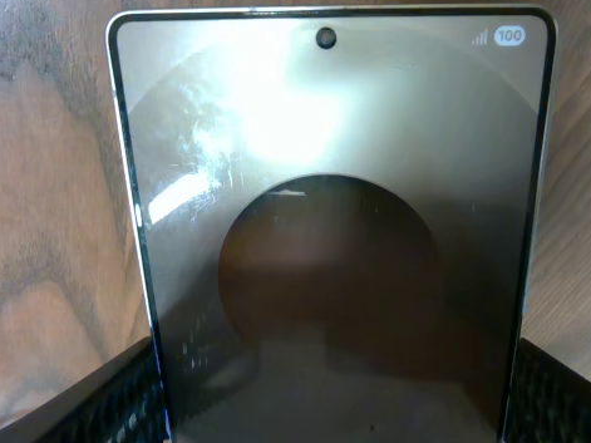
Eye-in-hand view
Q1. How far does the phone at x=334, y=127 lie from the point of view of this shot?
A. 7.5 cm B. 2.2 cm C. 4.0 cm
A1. A

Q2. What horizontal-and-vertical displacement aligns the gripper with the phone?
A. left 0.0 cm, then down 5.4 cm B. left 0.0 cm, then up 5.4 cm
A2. B

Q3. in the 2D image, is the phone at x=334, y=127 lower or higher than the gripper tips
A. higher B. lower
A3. A

